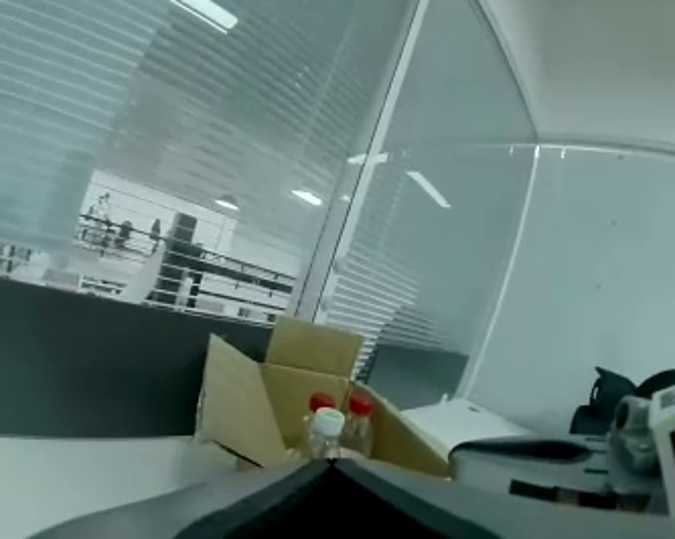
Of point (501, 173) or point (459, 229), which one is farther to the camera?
point (501, 173)

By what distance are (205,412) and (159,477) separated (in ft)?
1.007

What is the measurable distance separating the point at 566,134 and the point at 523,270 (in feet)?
2.830

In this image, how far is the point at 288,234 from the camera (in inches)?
25.81

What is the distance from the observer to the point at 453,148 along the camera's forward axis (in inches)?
39.52

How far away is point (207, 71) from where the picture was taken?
1.549ft

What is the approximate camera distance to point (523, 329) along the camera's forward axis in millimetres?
1474

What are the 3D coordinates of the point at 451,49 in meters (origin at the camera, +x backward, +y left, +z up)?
(-0.912, -0.386, 0.758)

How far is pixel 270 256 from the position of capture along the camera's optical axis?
63.7 centimetres

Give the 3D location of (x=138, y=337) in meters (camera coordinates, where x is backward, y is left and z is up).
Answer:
(-0.415, 0.310, -0.101)

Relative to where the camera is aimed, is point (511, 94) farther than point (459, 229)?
Yes

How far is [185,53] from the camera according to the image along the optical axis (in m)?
0.439

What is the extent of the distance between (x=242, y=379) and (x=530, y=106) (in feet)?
6.350

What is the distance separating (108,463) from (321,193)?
661 mm

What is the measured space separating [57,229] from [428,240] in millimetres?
958

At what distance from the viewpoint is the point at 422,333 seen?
1088 millimetres

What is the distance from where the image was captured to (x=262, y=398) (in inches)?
13.48

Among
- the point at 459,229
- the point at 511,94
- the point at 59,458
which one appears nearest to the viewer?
the point at 59,458

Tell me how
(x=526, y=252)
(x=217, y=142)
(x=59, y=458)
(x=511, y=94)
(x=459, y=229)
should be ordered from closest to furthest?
(x=59, y=458), (x=217, y=142), (x=459, y=229), (x=511, y=94), (x=526, y=252)

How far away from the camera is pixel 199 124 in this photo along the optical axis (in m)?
0.488

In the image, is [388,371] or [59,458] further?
[388,371]

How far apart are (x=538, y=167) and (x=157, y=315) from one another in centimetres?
203.2

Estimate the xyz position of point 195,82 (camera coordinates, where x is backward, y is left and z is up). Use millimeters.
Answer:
(-464, 240, 331)
